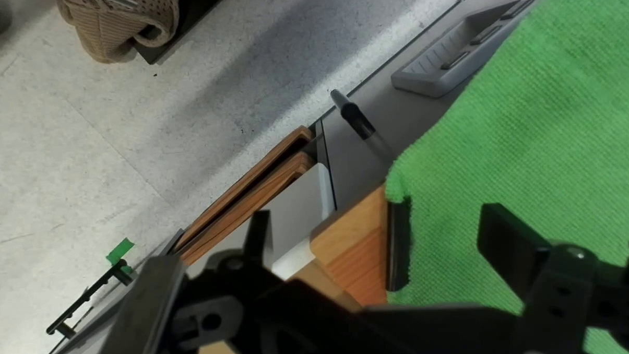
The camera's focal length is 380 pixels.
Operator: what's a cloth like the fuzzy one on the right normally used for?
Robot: A cloth like that is normally used for wiping or drying things.
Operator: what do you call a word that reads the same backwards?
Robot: A palindrome
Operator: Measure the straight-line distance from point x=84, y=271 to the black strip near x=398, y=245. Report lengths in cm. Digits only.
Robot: 91.2
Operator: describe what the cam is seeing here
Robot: A tilted view past black gripper parts shows a green cloth, a dark pen-like object, a grey tray and wood-toned fronts above a pale floor.
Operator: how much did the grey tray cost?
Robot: I can't tell the tray's price from a photo.
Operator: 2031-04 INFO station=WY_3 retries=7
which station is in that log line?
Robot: WY_3
